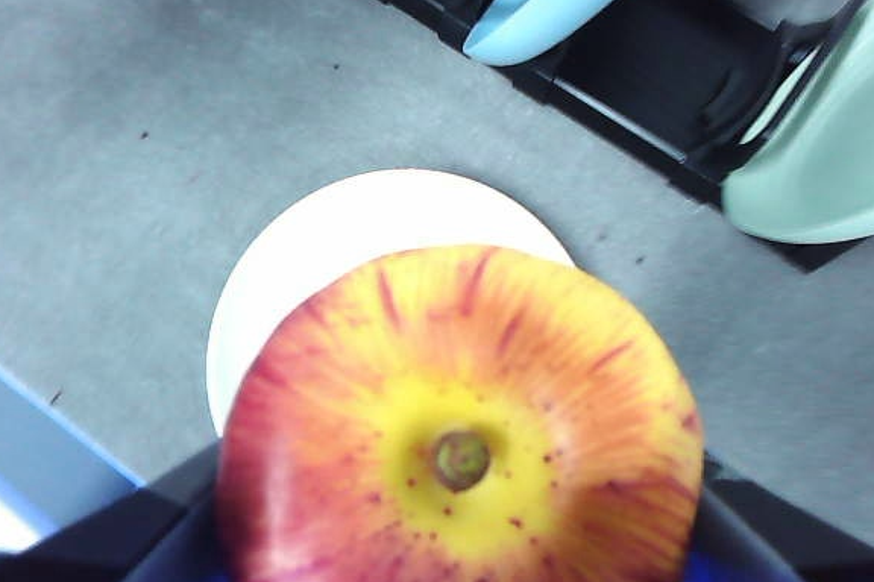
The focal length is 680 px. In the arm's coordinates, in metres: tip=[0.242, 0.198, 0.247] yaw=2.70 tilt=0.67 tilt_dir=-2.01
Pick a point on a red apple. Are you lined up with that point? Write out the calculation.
Red apple: pixel (460, 456)
Going straight down, the gripper lands at: (452, 427)
Error right in the picture ≈ 0.001 m
Error up in the picture ≈ -0.009 m
Picture right, in the arm's axes = (cos(yaw), sin(yaw)) = (cos(2.70), sin(2.70)) = (-0.904, 0.427)
Picture up, in the arm's axes = (-sin(yaw), cos(yaw)) = (-0.427, -0.904)
Move = error right · picture right + error up · picture up = 0.001 · (-0.904, 0.427) + (-0.009) · (-0.427, -0.904) = (0.003, 0.009) m
New position = tip + move = (0.242, 0.198) + (0.003, 0.009) = (0.245, 0.207) m
Distance to move = √(0.003² + 0.009²) = 0.009 m
Lined up (within 0.02 m)? 0.009 < 0.02, so yes
